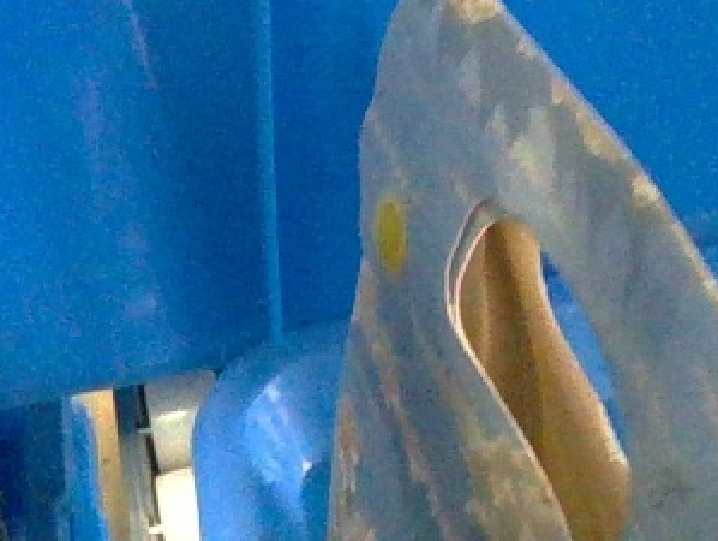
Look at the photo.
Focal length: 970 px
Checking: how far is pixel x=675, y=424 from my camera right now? Around 3.0 inches.
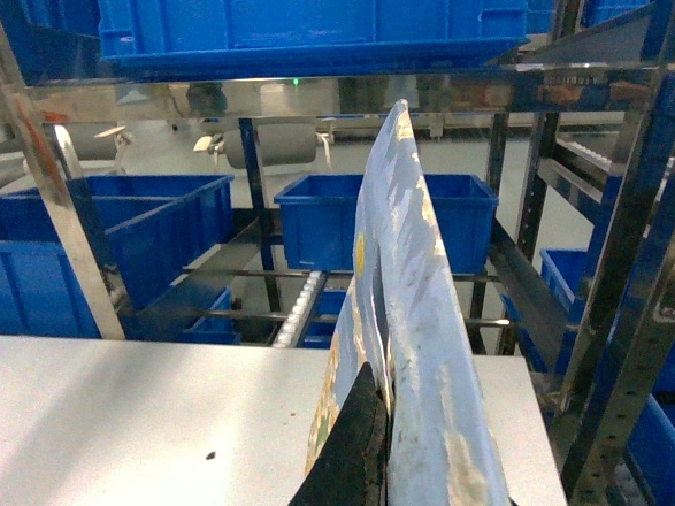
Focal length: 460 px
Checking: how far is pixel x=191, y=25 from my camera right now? Around 17.5 inches.
